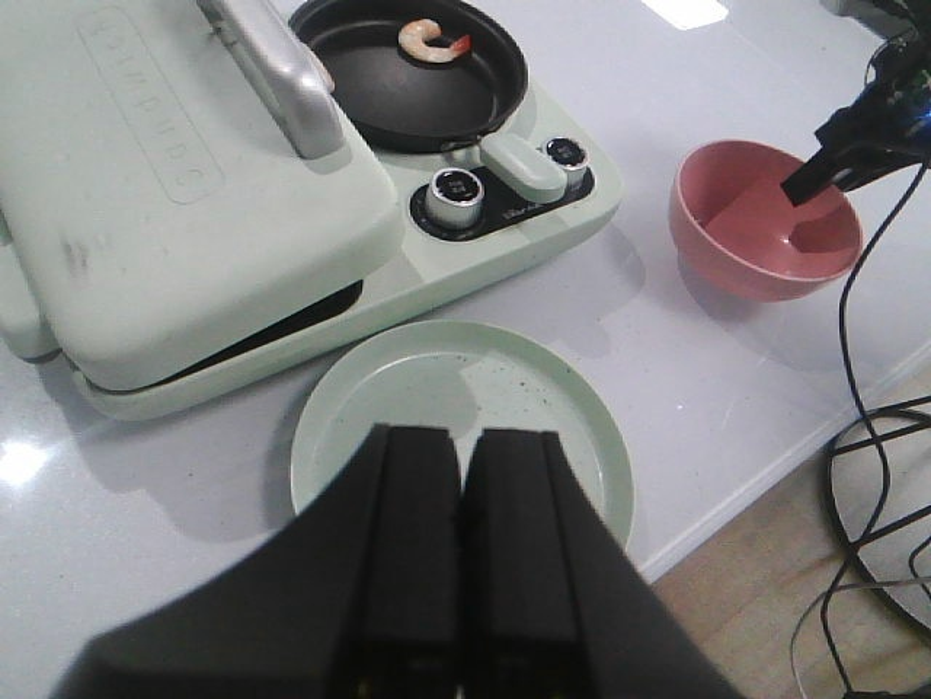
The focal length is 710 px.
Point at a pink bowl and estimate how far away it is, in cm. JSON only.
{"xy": [761, 248], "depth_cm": 53.7}
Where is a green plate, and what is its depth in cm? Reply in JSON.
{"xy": [460, 377], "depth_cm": 43.2}
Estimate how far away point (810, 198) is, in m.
0.492
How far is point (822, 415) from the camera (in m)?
0.472
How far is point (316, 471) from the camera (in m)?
0.379
